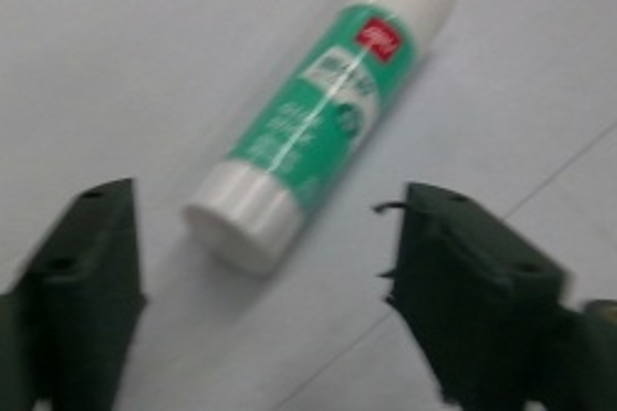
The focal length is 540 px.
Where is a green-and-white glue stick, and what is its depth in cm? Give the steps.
Location: (320, 112)
Endpoints: (285, 80), (366, 137)
Span in pixels = √((366 − 285)² + (137 − 80)²) = 99 px
True span ≈ 2.5 cm
Depth = focal length × true span ÷ span in pixels = 540 × 2.5 ÷ 99 = 13.6 cm
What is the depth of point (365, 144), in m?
0.152
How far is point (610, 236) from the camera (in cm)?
14.9
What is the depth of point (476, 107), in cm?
15.9
